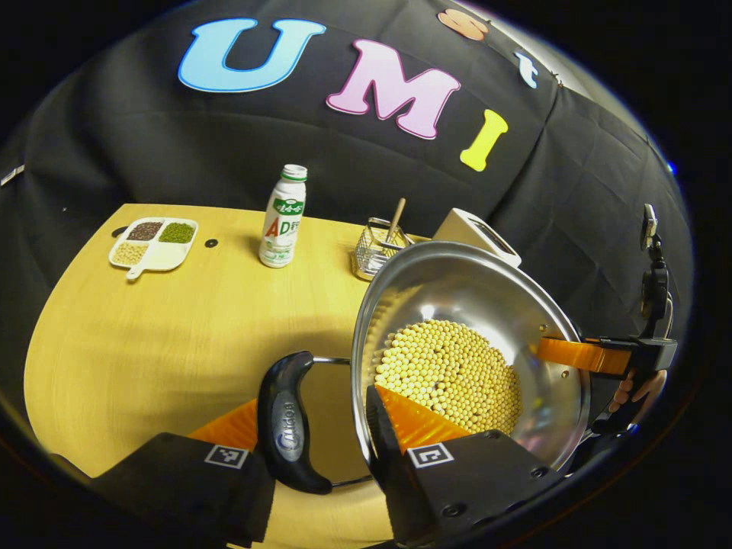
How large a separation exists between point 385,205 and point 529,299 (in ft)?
1.893

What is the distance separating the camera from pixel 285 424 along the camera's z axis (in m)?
0.073

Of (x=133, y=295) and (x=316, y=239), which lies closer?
(x=133, y=295)

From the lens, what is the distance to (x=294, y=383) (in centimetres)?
9.4

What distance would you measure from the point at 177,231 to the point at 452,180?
0.815 metres

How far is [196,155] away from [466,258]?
60.8 centimetres

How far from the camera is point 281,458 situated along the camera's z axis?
59 millimetres

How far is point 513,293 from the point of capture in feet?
0.779

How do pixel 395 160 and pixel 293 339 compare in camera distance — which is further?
pixel 395 160

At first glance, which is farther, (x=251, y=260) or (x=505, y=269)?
(x=251, y=260)

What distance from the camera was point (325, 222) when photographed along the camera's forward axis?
2.064ft

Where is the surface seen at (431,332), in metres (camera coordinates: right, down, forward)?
(0.065, 0.062, 0.227)

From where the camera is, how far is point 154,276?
28.3cm

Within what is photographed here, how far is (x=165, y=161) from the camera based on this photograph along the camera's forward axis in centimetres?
37.3

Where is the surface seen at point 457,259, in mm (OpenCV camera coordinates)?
(87, -16, 218)

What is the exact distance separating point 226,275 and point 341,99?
544mm

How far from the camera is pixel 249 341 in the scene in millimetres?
289

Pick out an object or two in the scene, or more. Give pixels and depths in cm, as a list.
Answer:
- steel pot [470,297]: 24.6 cm
- drink bottle [282,217]: 35.4 cm
- round wooden table [165,335]: 22.8 cm
